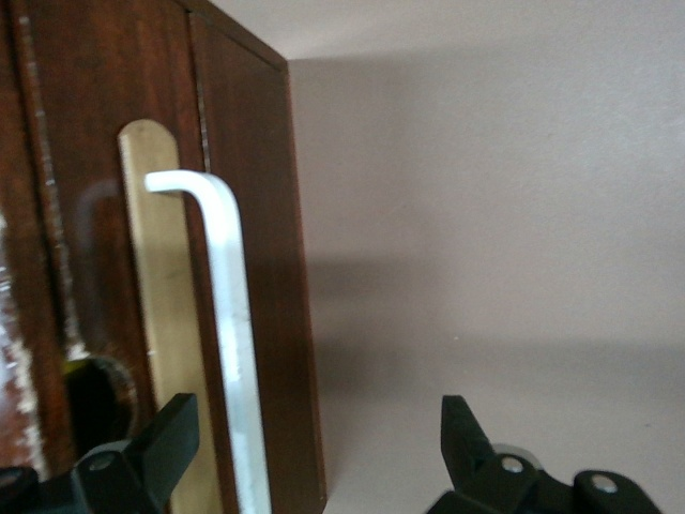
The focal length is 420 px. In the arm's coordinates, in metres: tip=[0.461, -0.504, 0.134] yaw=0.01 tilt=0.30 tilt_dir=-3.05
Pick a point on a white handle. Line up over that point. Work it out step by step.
White handle: at (215, 198)
Where the gripper would land: (390, 325)
Gap right in the picture: about -0.034 m
Gap up in the picture: about 0.087 m
Picture right, in the arm's axes = (cos(yaw), sin(yaw)) = (cos(0.01), sin(0.01)) = (1.000, 0.010)
Picture up, in the arm's axes = (-sin(yaw), cos(yaw)) = (-0.010, 1.000)
Move = gap right * picture right + gap up * picture up = -0.034 * (1.000, 0.010) + 0.087 * (-0.010, 1.000) = (-0.035, 0.087) m
Goal = tip + move = (0.461, -0.504) + (-0.035, 0.087) = (0.426, -0.417) m
Length of the move = sqrt((-0.035)^2 + 0.087^2) = 0.094 m
Already lined up (within 0.02 m)? 0.094 >= 0.02, so no
